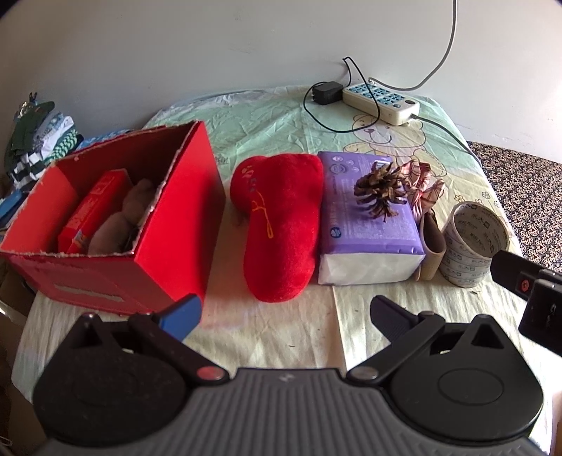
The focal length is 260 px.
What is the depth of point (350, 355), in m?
0.219
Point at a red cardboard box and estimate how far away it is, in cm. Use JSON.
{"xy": [167, 265], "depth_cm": 19.4}
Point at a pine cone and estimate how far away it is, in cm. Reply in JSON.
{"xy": [381, 187], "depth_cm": 20.4}
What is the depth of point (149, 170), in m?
0.312
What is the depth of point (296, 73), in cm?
55.3
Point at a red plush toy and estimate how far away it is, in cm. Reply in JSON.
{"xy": [278, 190], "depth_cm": 23.3}
